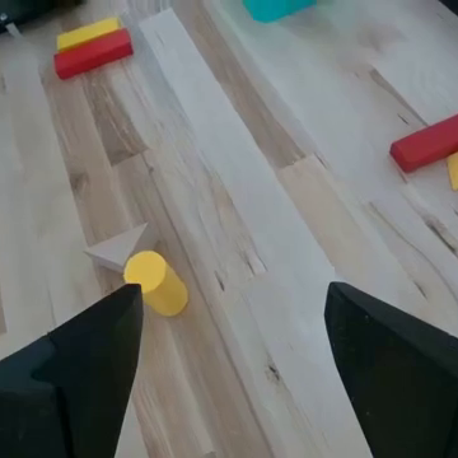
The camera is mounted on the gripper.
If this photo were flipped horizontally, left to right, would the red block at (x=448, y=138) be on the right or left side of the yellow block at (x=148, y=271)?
Left.

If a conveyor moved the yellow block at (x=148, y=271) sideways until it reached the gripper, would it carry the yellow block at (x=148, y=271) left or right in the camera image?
Right.

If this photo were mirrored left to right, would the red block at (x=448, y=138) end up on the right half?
No.

